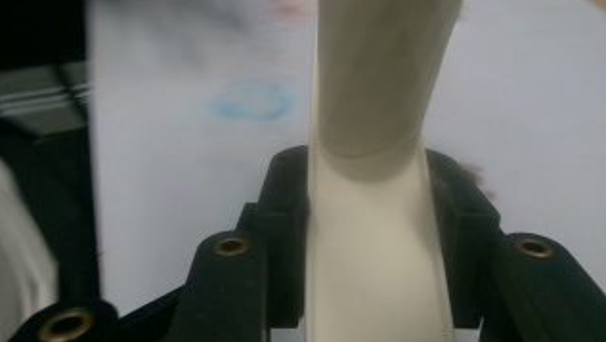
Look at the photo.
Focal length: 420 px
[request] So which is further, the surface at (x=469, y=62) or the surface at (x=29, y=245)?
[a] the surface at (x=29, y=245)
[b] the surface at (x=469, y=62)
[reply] [b]
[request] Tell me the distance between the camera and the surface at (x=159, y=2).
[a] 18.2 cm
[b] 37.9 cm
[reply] [b]
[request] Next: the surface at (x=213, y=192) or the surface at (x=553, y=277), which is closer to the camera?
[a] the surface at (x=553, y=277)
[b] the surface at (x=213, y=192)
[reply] [a]
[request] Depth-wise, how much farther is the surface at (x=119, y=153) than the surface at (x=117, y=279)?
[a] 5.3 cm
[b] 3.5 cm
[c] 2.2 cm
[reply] [a]
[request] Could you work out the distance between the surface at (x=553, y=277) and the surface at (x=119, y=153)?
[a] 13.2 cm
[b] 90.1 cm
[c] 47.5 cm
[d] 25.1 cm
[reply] [d]
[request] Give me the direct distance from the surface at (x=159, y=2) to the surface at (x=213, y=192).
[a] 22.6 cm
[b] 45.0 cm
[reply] [a]
